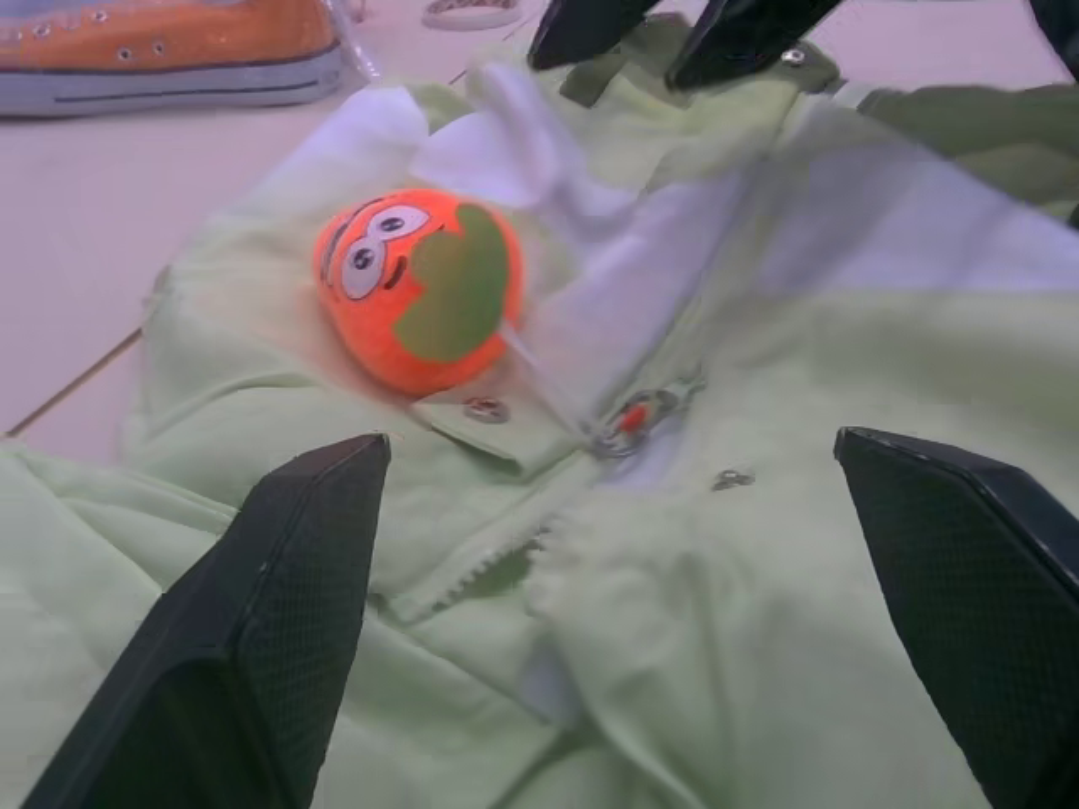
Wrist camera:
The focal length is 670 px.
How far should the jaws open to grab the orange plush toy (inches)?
2.4 inches, roughly.
